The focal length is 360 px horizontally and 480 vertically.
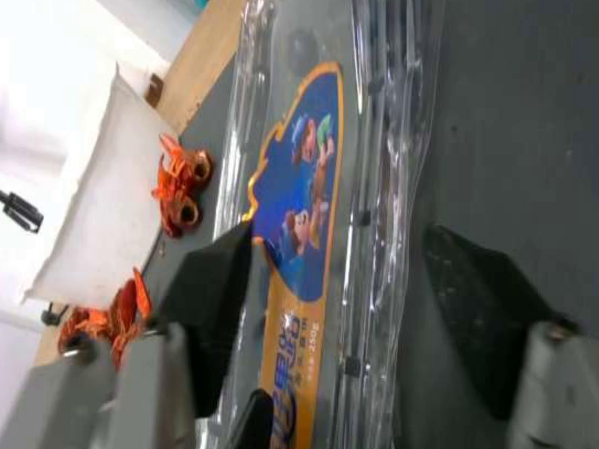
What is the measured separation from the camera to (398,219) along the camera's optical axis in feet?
0.461

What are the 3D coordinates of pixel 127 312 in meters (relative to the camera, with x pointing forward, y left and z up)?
(0.363, 0.172, -0.066)

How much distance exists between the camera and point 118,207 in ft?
1.151

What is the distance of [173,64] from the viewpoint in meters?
0.639

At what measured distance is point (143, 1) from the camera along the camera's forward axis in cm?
68.7

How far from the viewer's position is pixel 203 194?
32.5 cm

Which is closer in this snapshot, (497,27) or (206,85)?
(497,27)

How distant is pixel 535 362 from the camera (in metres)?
0.078

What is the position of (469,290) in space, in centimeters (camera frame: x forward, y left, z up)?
(9.8, -4.7, -1.4)

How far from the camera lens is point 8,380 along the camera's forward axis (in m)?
1.088

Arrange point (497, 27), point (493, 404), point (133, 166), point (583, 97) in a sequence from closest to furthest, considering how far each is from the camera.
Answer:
point (493, 404), point (583, 97), point (497, 27), point (133, 166)

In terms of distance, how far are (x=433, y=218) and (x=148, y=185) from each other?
0.316 metres

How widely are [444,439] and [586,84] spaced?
0.099 metres

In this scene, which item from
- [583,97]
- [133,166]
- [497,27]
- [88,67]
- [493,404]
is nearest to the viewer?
[493,404]

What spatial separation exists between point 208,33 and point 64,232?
0.966 ft

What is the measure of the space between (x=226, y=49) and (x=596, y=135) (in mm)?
389

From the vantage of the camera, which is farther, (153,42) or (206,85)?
(153,42)

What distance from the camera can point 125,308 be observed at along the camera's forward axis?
0.363m

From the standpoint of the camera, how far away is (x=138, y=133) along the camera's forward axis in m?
0.379

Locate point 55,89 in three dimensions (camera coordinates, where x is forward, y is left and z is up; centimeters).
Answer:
(67.1, 44.8, 18.6)

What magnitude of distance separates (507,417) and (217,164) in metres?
0.279

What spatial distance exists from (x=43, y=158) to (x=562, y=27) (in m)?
0.923

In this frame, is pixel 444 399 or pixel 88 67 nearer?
pixel 444 399
